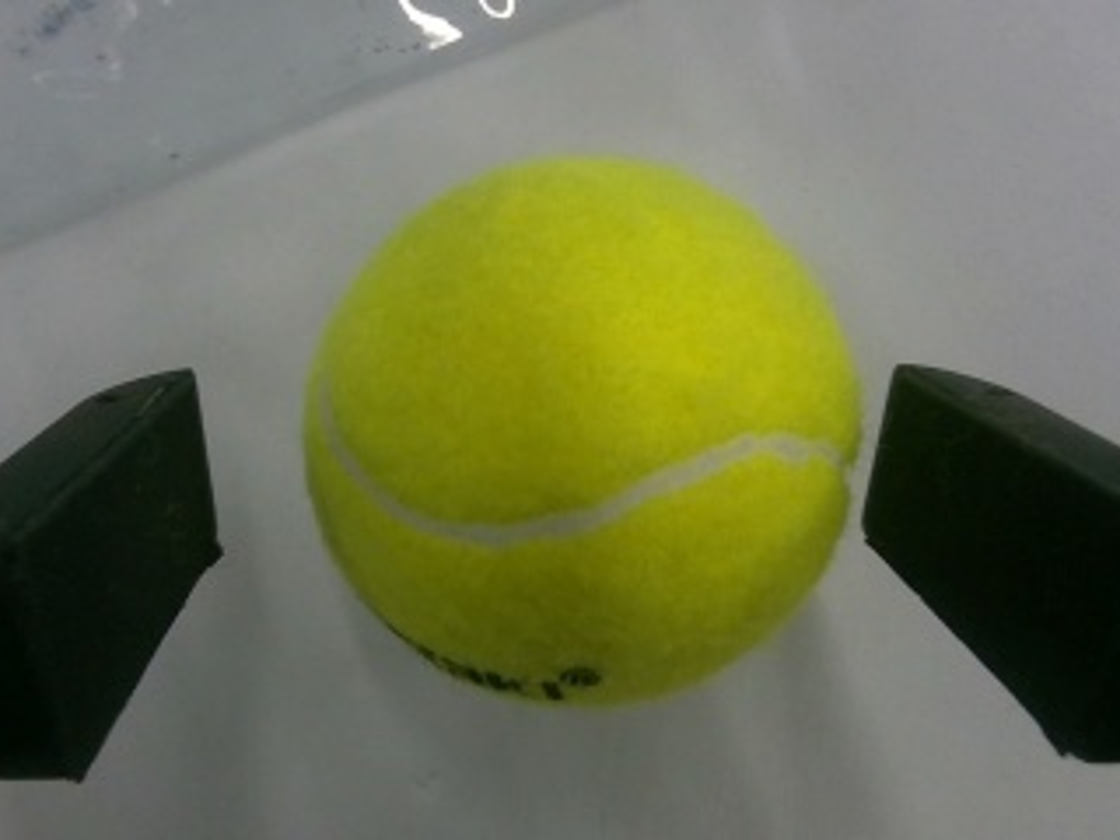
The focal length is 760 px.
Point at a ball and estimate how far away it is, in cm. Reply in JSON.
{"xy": [586, 421], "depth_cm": 6.6}
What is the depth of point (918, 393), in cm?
8.6
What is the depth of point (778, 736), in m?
0.125
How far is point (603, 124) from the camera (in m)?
0.135
